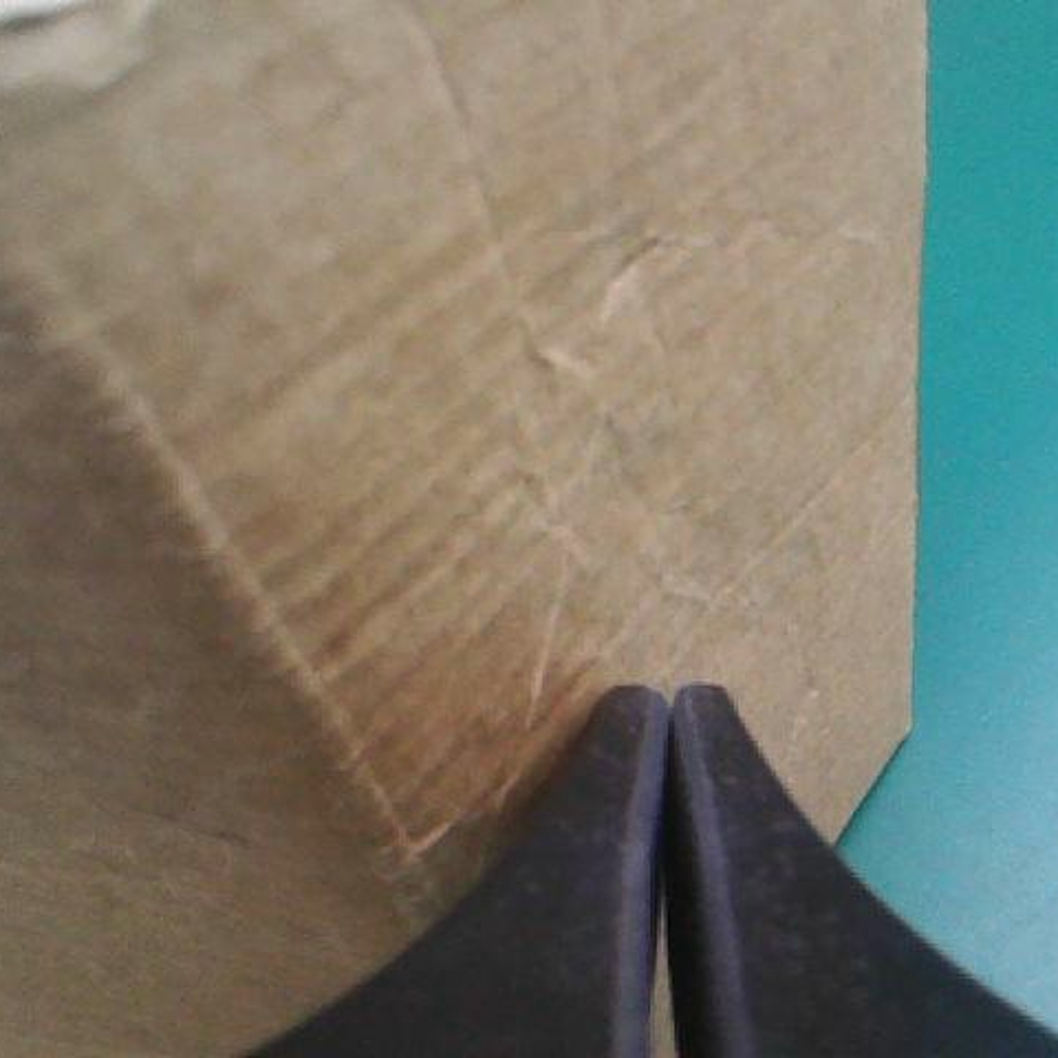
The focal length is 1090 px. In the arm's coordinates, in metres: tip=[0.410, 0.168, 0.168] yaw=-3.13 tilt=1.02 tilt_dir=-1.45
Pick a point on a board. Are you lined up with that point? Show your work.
Board: pixel (395, 441)
Going straight down, the gripper lands at: (744, 981)
Offset right in the picture ≈ -0.012 m
Offset up in the picture ≈ 0.002 m
Picture right, in the arm's axes = (cos(yaw), sin(yaw)) = (cos(-3.13), sin(-3.13)) = (-1.000, -0.012)
Picture up, in the arm's axes = (-sin(yaw), cos(yaw)) = (0.012, -1.000)
Move = offset right * picture right + offset up * picture up = -0.012 * (-1.000, -0.012) + 0.002 * (0.012, -1.000) = (0.012, -0.002) m
Target = tip + move = (0.410, 0.168) + (0.012, -0.002) = (0.422, 0.166) m
Length of the move = sqrt(0.012^2 + (-0.002)^2) = 0.012 m
Lined up (within 0.02 m)? 0.012 < 0.02, so yes
